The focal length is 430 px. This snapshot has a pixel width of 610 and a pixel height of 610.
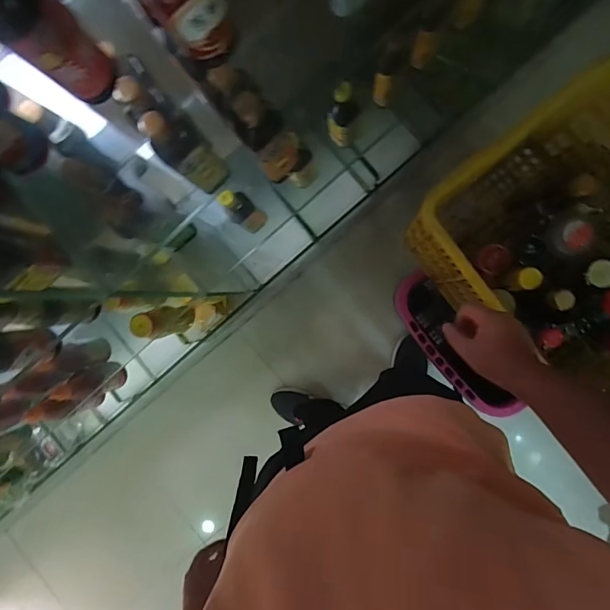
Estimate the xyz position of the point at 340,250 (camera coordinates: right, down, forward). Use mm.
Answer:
(120, -184, 1457)

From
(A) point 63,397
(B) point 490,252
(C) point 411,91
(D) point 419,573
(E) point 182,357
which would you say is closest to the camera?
(D) point 419,573

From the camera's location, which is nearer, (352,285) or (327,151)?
(327,151)

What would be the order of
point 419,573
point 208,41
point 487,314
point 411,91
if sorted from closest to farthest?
point 419,573, point 208,41, point 487,314, point 411,91

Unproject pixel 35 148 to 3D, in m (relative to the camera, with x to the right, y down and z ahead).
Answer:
(-0.291, -0.169, 0.468)

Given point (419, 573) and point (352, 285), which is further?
point (352, 285)

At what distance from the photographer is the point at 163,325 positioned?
0.946 meters

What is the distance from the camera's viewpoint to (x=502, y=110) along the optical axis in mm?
1152

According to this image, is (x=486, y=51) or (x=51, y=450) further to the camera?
(x=51, y=450)

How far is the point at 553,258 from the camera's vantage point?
82.0cm

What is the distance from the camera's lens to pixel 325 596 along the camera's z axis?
26.6 cm

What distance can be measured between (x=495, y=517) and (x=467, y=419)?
342mm

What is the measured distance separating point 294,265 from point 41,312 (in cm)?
67.0

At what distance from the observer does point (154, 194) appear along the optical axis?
30.51 inches

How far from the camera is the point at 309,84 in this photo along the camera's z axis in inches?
41.24

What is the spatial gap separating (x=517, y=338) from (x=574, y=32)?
1477 millimetres

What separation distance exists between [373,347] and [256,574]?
1.156 m

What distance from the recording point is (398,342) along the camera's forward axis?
139.0 centimetres

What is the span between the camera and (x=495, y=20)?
3.070 feet

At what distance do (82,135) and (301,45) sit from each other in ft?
1.988

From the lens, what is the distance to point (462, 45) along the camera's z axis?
97.6 centimetres

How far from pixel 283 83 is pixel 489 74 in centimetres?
48.9

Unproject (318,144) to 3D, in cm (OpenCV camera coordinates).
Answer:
(3.4, -41.1, 110.7)
